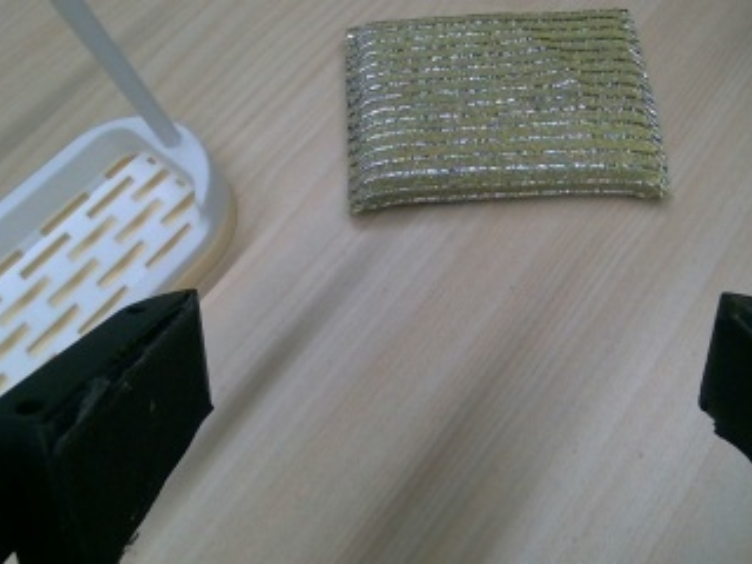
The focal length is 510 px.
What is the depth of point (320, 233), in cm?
20.1
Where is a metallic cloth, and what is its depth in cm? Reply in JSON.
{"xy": [501, 109], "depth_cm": 20.7}
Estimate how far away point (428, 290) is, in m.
0.191
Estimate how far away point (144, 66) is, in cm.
23.6
